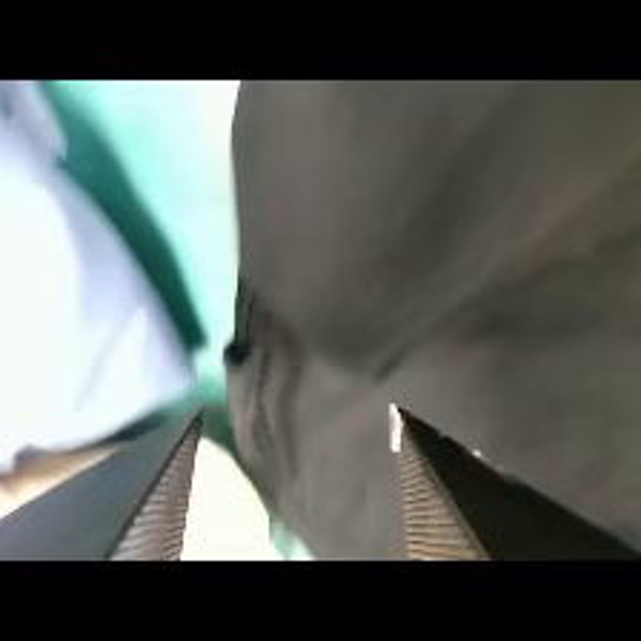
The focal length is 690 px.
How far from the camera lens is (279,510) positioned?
25.7cm

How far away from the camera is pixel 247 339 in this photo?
228 mm

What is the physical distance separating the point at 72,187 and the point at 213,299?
0.058m

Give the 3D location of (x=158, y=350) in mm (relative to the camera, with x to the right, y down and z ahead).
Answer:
(-43, 6, 209)

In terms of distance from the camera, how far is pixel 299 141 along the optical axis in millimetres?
194

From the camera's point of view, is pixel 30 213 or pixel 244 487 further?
pixel 244 487

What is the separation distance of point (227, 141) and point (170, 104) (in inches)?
0.78

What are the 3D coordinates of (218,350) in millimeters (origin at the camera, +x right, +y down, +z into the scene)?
(-28, 7, 238)

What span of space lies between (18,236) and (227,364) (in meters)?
0.083

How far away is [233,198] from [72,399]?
76 millimetres

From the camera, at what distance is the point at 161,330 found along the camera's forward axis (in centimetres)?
21.2

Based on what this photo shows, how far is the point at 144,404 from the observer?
208mm

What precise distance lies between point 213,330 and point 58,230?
6.7 cm

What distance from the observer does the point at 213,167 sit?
0.210 metres

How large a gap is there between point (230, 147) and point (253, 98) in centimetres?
1.7

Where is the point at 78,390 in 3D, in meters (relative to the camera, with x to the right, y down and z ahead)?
(-0.062, 0.017, 0.194)

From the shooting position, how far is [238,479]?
0.245 meters

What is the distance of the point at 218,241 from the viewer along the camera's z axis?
0.724 ft

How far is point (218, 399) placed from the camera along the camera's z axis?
0.797 ft
